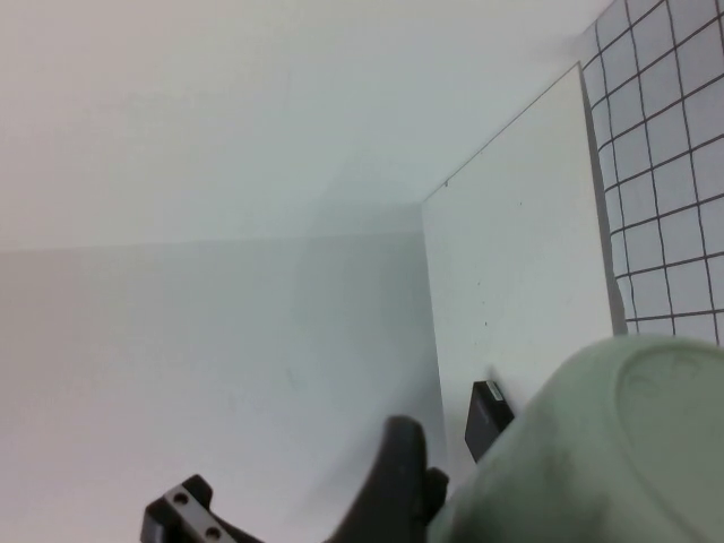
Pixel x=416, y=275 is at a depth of 1282 millimeters.
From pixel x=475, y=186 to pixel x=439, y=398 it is 475 millimeters.
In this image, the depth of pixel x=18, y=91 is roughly 613 millimeters.
